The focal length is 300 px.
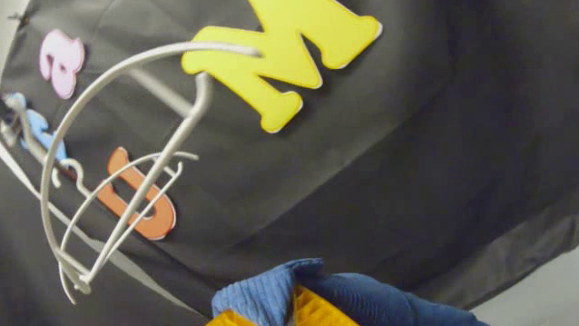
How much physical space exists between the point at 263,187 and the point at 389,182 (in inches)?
12.00

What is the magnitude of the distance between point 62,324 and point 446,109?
1.42m

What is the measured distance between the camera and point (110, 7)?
536 millimetres

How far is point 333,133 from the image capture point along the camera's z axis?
62.6cm

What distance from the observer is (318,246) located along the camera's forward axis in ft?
2.51

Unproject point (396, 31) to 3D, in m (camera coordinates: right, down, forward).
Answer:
(0.215, -0.297, 0.500)

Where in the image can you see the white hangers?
(118, 182)

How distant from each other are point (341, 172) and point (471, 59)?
42.2cm

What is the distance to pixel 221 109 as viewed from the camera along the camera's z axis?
627mm

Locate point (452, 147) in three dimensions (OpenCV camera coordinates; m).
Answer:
(0.378, -0.043, 0.603)

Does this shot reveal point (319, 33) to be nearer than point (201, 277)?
Yes

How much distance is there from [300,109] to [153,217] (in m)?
0.54

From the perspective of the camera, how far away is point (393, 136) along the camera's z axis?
24.07 inches

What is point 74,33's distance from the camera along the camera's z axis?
569 millimetres

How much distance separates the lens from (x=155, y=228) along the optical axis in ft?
2.55

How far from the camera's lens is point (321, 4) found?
49.1 centimetres

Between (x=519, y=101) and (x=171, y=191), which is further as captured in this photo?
(x=171, y=191)

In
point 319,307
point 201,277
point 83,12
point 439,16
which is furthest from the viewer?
point 201,277
